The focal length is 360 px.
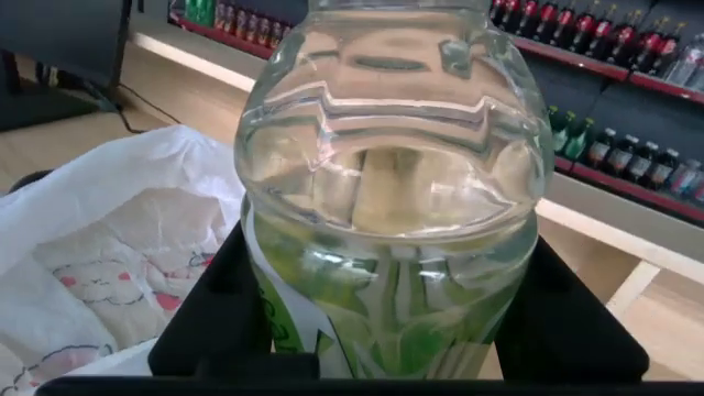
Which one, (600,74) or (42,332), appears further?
(600,74)

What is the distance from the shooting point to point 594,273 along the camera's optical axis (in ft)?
1.355

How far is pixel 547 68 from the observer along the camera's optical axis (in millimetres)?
1601

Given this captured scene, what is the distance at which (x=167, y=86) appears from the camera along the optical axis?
2.150 ft

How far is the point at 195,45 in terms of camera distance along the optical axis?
0.527 m

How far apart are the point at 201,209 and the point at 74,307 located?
0.547 feet

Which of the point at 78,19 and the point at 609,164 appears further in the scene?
the point at 609,164

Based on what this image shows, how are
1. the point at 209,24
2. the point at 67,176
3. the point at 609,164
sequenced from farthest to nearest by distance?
the point at 209,24 > the point at 609,164 > the point at 67,176

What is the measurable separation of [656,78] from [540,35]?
1.493 ft

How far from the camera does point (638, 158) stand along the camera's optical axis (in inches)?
55.79

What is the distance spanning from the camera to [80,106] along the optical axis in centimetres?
62.2

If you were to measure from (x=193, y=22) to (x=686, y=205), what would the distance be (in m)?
2.246

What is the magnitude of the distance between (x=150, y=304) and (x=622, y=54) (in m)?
1.774

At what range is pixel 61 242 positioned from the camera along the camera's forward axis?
351mm

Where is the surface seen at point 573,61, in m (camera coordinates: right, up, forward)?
(0.924, 0.565, 1.471)

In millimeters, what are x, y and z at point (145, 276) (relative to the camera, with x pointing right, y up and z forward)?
(-203, -78, 356)

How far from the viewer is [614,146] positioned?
4.785 ft

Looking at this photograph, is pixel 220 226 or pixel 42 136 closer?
pixel 220 226

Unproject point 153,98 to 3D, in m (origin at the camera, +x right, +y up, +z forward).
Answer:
(-0.373, 0.190, 0.681)

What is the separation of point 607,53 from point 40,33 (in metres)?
1.766

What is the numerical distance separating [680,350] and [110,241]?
2.224 feet

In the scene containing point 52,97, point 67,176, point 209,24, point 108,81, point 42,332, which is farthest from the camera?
point 209,24

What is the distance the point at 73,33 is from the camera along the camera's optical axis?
1.634 ft
